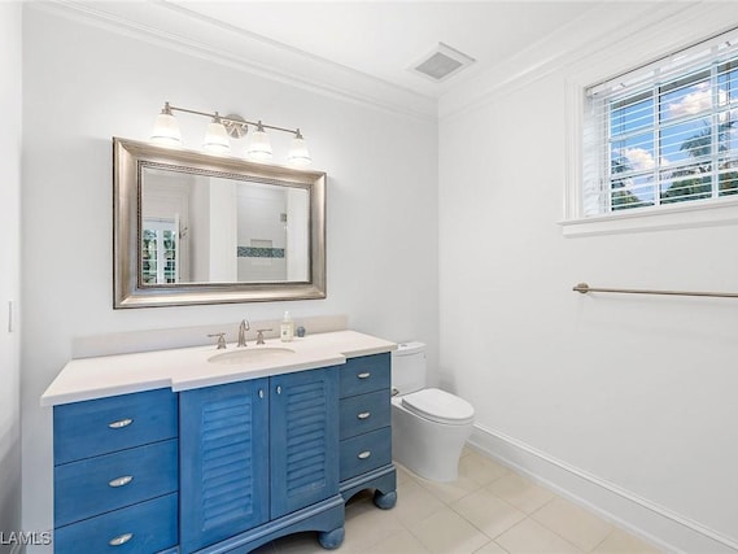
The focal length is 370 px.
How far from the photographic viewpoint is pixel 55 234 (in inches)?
66.9

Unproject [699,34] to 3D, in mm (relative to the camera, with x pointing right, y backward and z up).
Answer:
(1408, -1559, 1031)

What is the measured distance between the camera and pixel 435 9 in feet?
5.96

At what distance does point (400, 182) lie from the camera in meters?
2.74

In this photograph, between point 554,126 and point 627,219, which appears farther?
point 554,126

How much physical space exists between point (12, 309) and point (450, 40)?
2426mm

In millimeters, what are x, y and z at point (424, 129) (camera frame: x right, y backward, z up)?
(431, -2857, 1135)

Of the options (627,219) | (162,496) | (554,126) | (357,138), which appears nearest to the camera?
(162,496)

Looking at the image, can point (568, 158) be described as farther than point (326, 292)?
No

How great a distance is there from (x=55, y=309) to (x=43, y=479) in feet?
2.44

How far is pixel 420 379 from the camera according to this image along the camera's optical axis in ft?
8.53

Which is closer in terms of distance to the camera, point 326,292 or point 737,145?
point 737,145

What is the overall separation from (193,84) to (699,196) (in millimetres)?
2508

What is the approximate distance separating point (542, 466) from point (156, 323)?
7.51 feet

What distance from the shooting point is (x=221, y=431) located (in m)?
1.49

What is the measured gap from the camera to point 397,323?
2723 millimetres

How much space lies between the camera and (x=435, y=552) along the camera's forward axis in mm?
1685

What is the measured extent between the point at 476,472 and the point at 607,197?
5.91 ft

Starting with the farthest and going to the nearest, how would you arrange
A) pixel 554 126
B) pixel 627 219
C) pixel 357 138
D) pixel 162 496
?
pixel 357 138
pixel 554 126
pixel 627 219
pixel 162 496

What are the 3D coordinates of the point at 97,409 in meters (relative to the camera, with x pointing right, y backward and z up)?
(-0.94, -1.32, -0.46)

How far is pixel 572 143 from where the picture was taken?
2006 mm

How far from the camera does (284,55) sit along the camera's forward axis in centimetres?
214

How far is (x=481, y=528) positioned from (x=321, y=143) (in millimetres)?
2338
